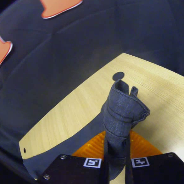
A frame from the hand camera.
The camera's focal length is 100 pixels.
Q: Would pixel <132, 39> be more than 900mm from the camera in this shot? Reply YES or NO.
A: NO.
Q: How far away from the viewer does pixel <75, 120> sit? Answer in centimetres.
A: Approx. 37.3cm.
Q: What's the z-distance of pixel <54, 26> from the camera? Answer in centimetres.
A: Approx. 27.7cm.
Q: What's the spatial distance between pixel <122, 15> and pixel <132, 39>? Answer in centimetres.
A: Approx. 15.9cm.
